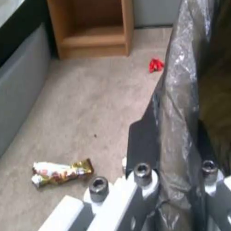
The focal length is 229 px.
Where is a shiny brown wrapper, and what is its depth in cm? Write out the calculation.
Pixel: (61, 171)
Edge pixels: (32, 175), (93, 168)
Size in the image = sqrt((93 - 32)**2 + (175 - 168)**2) = 61 px
True size ~ 18.3 cm
Depth = focal length * true size / size in the image = 229 * 18.3 / 61 = 68.7 cm
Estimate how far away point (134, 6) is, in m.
1.501
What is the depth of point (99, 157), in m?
0.784
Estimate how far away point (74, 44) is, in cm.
129.5
